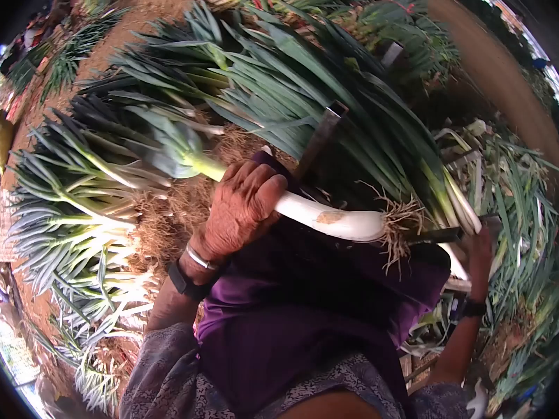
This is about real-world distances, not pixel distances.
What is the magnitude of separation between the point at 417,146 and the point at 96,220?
34.08 inches

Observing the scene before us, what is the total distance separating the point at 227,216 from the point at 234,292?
0.174 meters

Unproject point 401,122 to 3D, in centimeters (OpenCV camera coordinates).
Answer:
(28.1, -20.0, 40.7)

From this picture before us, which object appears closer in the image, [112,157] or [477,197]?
[112,157]

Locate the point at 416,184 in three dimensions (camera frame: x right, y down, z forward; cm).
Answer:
(35.9, -6.5, 48.0)

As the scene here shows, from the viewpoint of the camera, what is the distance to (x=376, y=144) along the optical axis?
387 millimetres

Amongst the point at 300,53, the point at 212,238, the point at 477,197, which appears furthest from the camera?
the point at 477,197

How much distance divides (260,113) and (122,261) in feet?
2.244

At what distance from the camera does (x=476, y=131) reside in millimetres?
691

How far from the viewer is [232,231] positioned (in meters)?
0.238

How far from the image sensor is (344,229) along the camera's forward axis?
7.22 inches

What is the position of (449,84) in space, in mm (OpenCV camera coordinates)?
(1121, -830, 900)

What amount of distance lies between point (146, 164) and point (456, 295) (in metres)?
0.912

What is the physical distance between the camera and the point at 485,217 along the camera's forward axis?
0.506m

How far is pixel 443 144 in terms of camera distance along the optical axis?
2.414 feet

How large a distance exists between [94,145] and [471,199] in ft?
5.191

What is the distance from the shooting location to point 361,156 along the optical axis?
0.384m

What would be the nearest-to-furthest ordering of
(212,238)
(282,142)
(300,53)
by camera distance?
1. (212,238)
2. (300,53)
3. (282,142)

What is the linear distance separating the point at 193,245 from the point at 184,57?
3.095ft

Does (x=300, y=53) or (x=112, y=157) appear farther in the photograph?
(x=112, y=157)

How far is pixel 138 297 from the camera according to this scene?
0.619 m

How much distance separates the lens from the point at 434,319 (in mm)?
714

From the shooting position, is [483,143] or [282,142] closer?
[282,142]
